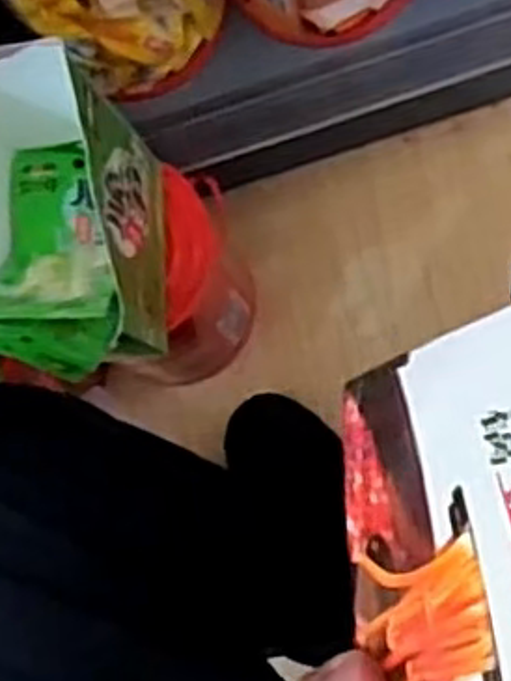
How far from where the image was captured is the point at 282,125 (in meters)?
0.850

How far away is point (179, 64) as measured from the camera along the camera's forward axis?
72.9 cm

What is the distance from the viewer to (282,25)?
71.2 cm

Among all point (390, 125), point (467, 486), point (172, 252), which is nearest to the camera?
point (467, 486)

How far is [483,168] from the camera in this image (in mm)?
892

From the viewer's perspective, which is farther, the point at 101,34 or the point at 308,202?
the point at 308,202

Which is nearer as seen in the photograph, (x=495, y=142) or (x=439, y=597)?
(x=439, y=597)

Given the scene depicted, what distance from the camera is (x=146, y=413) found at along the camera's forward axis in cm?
90.3

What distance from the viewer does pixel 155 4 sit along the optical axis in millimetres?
687

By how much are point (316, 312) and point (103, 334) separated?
30.7 centimetres

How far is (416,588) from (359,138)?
2.193 ft

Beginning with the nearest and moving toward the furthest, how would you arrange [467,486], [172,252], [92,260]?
[467,486]
[92,260]
[172,252]

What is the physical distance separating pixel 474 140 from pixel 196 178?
0.884 feet

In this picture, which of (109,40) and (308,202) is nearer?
(109,40)

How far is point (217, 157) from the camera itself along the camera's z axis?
87.4 centimetres

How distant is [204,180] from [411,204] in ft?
0.722

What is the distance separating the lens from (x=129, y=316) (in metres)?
0.625

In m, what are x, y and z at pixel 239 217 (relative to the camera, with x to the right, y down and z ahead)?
(-0.012, -0.097, 0.893)

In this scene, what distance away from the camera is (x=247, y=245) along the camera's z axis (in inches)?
35.13

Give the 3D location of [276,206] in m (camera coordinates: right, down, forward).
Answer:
(0.017, -0.106, 0.891)

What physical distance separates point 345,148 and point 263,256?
10.6cm

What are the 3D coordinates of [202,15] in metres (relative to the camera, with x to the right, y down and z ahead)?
(-0.033, -0.203, 0.714)

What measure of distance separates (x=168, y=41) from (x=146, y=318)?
176mm
